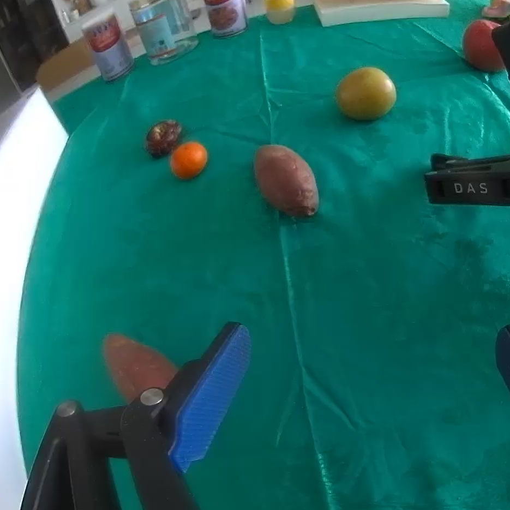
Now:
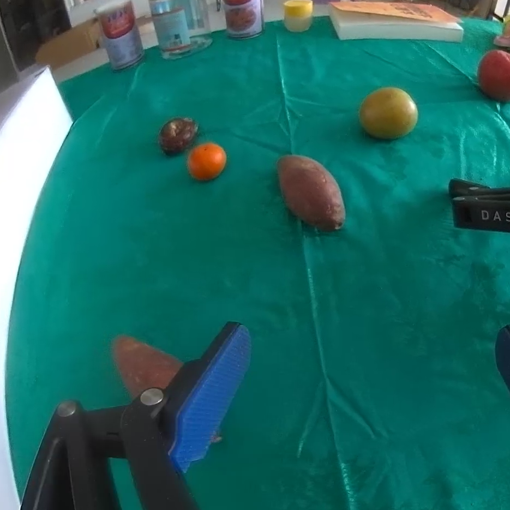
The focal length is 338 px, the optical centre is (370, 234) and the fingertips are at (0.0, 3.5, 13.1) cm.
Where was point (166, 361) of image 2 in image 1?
[149, 356]
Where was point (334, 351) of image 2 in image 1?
[310, 338]
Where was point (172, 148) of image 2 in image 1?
[158, 151]
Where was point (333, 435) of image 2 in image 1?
[309, 424]
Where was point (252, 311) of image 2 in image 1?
[234, 303]
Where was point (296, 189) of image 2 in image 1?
[267, 178]
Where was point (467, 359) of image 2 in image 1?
[452, 343]
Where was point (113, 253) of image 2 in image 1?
[107, 256]
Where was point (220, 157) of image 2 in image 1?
[201, 155]
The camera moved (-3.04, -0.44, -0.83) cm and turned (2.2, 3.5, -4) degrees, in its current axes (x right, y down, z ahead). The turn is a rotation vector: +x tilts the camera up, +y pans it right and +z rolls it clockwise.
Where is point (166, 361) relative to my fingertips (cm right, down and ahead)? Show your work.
In image 1: (149, 356)
Lens distortion: too large to triangulate
Estimated depth ≈ 14.8 cm
Right of the camera ≈ -11.0 cm
Down from the camera ≈ 6.9 cm
From the fingertips = (right, down, depth) − fingertips = (-11.0, 6.9, 14.8) − (0.0, 3.5, 13.1) = (-11.0, 3.4, 1.7) cm
If I closed now, would that point be between the fingertips? no
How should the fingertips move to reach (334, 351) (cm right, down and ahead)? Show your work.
In image 1: (310, 338)
Lens distortion: small
Corrected for the turn = (310, 338) rotated by (-2.2, -3.5, 4) degrees = (280, 349)
Shift in x = 280 − 334 = -54 px
Pixels from centre = 280 − 370 = -90 px
Depth = (focal length × move right − pixels from centre × move ahead) / shift = (338 × (-3.04) − (-90) × (-0.83)) / (-54) = (-1027.52 − 74.7) / (-54) = -1102.22 / (-54) = 20.4 cm
Right of the camera ≈ -2.3 cm
Down from the camera ≈ 7.4 cm
From the fingertips = (right, down, depth) − fingertips = (-2.3, 7.4, 20.4) − (0.0, 3.5, 13.1) = (-2.3, 3.9, 7.3) cm
If I closed now, would that point be between the fingertips? no
